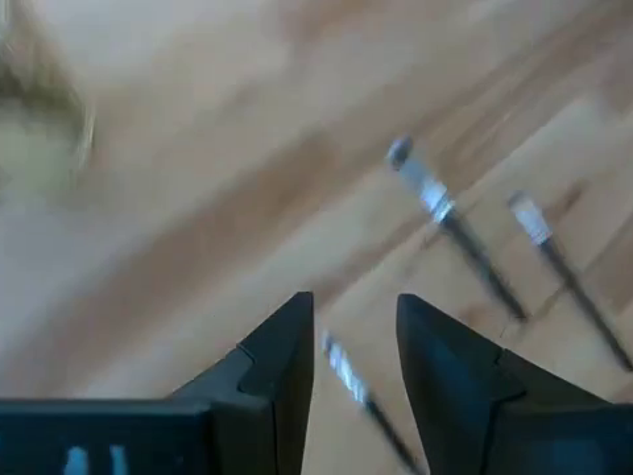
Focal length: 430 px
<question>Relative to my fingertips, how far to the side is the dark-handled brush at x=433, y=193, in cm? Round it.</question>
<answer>Right by 6cm</answer>
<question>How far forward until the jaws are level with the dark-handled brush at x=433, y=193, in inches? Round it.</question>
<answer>7in</answer>
